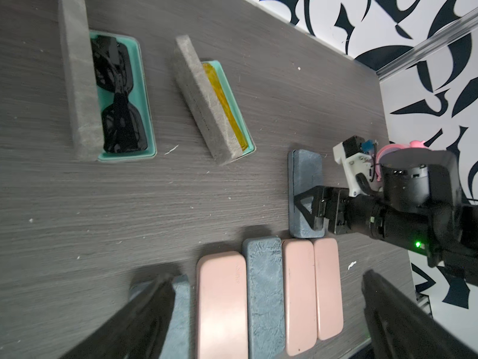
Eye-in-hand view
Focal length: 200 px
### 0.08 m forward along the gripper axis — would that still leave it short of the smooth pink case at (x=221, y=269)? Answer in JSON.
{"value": true}

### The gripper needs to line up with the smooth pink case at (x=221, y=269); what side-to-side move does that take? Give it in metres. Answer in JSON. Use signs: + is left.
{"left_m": 0.058}

